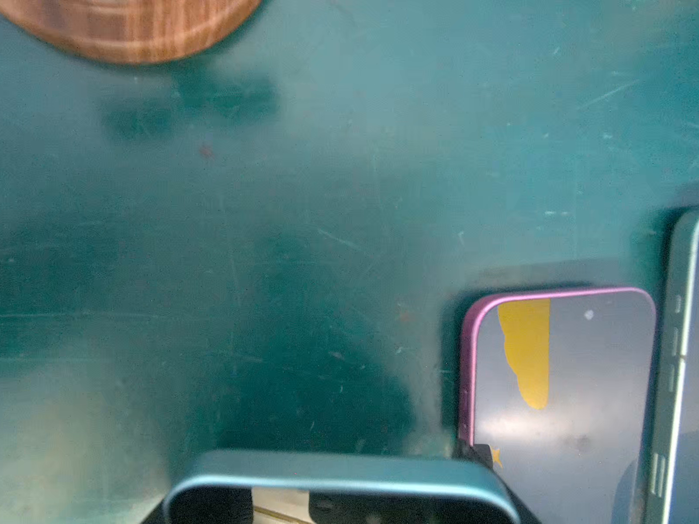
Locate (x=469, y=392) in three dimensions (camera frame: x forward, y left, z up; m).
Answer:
(0.100, -0.041, -0.042)

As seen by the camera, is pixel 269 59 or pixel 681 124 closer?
pixel 269 59

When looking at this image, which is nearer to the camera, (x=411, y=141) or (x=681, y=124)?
(x=411, y=141)

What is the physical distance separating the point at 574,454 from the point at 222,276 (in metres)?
0.14

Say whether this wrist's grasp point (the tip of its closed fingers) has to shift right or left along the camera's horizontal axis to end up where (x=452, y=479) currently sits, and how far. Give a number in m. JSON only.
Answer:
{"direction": "right", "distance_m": 0.030}

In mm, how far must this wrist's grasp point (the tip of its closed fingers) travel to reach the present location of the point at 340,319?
41

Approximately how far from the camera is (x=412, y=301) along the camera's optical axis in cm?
10.3

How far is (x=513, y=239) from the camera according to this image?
0.11 meters

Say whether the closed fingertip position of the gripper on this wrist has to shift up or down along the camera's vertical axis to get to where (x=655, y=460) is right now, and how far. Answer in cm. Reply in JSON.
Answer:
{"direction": "down", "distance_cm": 1.8}

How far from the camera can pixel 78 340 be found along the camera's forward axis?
8.0 centimetres

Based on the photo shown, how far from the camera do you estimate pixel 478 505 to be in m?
0.06

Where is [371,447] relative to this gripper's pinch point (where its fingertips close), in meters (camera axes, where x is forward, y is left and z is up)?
(0.012, -0.014, -0.003)

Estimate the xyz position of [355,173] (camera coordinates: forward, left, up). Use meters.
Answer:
(0.097, -0.001, 0.026)

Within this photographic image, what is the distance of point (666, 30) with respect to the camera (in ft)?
0.40

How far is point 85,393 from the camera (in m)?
0.08

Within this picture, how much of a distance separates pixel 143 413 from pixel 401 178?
108 millimetres

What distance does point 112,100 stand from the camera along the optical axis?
0.08 metres

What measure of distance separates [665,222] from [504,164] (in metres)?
0.07

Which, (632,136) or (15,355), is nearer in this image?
(15,355)

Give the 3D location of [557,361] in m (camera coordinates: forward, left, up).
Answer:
(0.106, -0.073, -0.034)

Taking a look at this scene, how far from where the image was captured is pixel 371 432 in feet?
0.33

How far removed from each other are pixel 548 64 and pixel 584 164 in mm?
35

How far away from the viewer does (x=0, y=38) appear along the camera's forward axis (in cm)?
7.5

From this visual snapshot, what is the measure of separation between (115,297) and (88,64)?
0.06 m

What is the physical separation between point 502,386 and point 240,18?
5.21 inches
